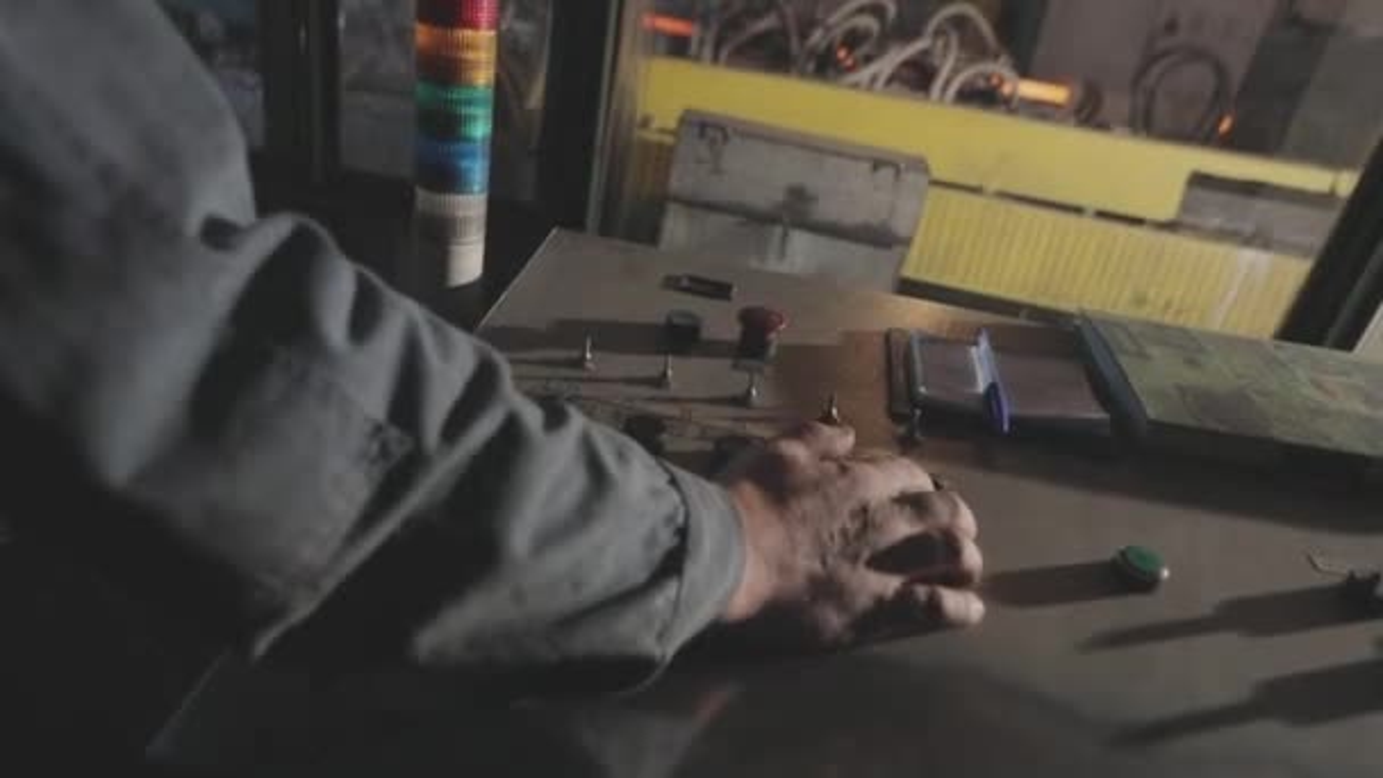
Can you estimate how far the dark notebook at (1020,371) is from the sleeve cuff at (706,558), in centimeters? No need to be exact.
48
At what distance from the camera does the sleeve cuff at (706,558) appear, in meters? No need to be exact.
0.71
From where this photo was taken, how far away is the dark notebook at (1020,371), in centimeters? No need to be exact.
107
